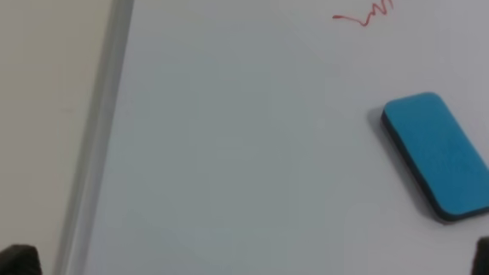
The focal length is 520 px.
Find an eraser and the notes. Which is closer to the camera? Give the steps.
Eraser: at (438, 153), depth ≈ 39.1 cm
Notes: at (371, 14), depth ≈ 50.2 cm
Compare the depths: 39.1 < 50.2
Closer to the camera: eraser
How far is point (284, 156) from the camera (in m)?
0.41
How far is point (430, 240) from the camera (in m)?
0.37
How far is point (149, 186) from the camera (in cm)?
39.7
